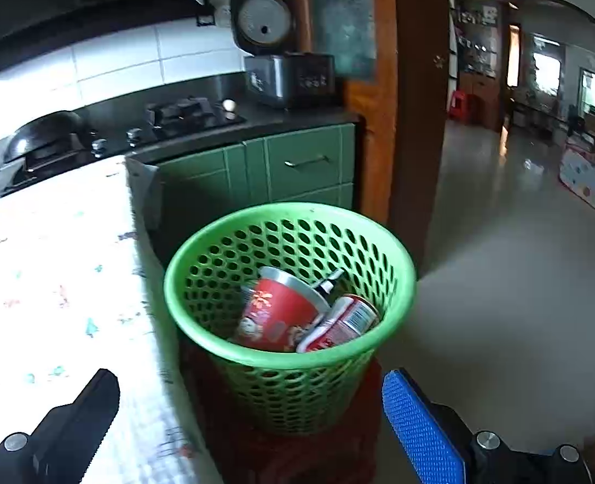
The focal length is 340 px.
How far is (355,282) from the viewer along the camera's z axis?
47.3cm

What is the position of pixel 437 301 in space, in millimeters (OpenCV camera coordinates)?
(626, 247, 1394)

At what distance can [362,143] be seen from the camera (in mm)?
1130

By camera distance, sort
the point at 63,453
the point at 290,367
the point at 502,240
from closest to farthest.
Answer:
the point at 63,453
the point at 290,367
the point at 502,240

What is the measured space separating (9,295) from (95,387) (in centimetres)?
35.5

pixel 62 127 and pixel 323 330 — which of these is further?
pixel 62 127

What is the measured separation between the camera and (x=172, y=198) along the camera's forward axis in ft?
2.866

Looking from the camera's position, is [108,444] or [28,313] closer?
[108,444]

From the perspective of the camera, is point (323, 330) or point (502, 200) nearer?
point (323, 330)

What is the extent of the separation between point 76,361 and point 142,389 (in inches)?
2.95

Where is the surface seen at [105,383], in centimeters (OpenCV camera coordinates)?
(-6.0, 4.4, 8.7)

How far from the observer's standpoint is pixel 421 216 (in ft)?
4.174

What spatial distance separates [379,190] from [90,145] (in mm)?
971

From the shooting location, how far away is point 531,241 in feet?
6.053

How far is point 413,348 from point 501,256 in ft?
3.147

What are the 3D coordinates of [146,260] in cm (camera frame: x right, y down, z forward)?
(-17.6, 2.0, 36.8)

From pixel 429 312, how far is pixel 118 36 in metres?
1.662

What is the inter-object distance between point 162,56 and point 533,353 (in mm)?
1923

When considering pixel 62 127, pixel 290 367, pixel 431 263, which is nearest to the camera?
pixel 290 367

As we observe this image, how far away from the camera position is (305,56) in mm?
969

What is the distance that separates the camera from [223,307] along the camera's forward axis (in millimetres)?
462

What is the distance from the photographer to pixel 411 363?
3.699ft

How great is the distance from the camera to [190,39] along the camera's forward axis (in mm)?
1124
